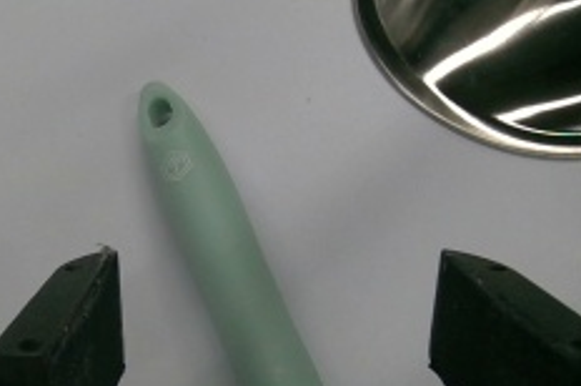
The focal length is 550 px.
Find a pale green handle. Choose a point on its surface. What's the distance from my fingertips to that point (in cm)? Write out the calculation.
Where the fingertips would meet: at (267, 294), depth ≈ 11.4 cm
Pale green handle: at (276, 377), depth ≈ 14.7 cm
Forward = object depth - fingertip depth = 14.7 - 11.4 = 3.3 cm
Right of the fingertips ≈ 0.6 cm
Down from the fingertips ≈ 2.5 cm
Total distance = √(forward² + right² + down²) = √(3.3² + 0.6² + 2.5²) = 4.2 cm
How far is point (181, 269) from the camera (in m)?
0.188
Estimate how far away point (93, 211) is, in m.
0.196
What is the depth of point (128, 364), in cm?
17.7
